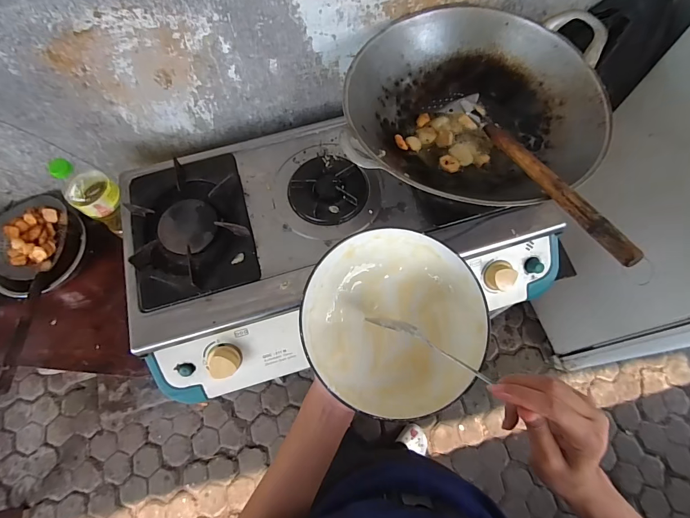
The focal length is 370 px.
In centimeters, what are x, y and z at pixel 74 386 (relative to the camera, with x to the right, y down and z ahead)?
(-101.9, 47.9, 137.3)

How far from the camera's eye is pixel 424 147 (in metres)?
0.603

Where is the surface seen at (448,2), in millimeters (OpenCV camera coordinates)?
(170, -422, 601)

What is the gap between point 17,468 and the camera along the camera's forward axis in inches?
49.90

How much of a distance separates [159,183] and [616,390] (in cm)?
158.7

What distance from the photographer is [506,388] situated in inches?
10.86

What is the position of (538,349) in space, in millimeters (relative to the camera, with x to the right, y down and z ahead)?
(722, 338, 1359)

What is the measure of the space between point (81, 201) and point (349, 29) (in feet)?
1.796

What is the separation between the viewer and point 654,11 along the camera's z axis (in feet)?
2.150

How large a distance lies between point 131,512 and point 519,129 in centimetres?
158.0

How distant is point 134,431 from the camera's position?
4.241 ft

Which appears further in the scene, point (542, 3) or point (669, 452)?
point (669, 452)

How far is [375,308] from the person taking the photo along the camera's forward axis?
0.384 meters

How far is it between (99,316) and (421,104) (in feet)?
2.449

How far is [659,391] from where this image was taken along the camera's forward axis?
4.306ft

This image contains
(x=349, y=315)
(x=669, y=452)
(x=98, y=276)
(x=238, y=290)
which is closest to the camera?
(x=349, y=315)

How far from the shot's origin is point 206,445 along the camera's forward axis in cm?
128.7

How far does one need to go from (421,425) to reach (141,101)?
1.245 m

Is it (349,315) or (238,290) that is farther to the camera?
(238,290)

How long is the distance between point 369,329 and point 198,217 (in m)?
0.395

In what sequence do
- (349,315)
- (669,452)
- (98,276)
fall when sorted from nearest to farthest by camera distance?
(349,315)
(98,276)
(669,452)

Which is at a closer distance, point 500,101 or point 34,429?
point 500,101

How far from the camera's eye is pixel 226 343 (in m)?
0.598
